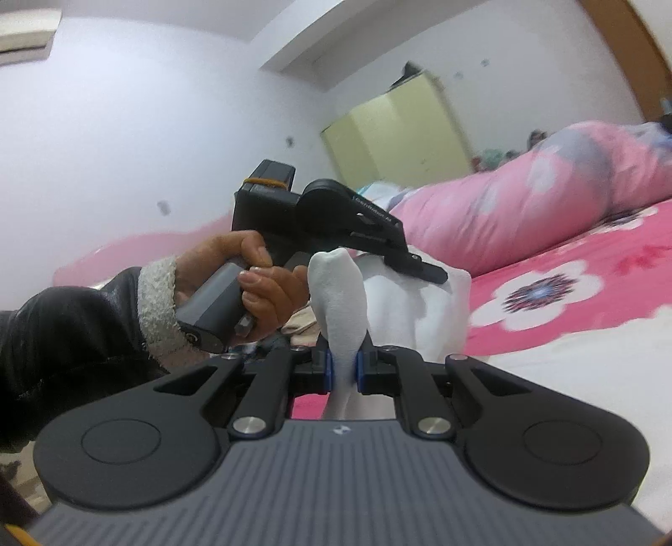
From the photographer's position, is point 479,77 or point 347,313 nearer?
point 347,313

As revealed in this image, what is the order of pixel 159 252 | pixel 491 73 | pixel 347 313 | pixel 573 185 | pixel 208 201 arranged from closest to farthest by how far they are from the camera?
pixel 347 313 → pixel 573 185 → pixel 159 252 → pixel 208 201 → pixel 491 73

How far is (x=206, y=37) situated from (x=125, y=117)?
3.657ft

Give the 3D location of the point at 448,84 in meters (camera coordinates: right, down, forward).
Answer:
(0.913, -1.528, 2.281)

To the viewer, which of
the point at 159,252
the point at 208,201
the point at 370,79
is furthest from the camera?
the point at 370,79

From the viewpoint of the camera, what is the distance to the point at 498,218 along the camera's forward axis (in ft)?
2.190

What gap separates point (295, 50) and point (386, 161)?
4.072ft

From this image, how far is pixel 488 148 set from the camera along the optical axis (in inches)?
89.89

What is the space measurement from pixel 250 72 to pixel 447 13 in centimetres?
180.0

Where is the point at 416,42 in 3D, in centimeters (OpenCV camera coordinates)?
(66.5, -197.6, 226.6)

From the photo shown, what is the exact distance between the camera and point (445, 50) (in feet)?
7.120

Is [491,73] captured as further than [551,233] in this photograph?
Yes

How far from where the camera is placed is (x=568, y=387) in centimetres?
20.0

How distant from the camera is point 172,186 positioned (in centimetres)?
147.5

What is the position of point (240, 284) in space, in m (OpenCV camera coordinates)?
(-0.063, 0.014, 0.187)

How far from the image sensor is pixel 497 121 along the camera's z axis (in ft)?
7.134

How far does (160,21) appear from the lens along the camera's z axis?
1.505 metres

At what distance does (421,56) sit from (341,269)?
2927 mm

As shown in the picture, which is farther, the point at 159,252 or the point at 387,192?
the point at 159,252

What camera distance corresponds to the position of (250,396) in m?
0.067

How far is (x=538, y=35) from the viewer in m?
1.690

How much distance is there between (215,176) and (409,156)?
1.422 m

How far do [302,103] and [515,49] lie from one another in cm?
194.0
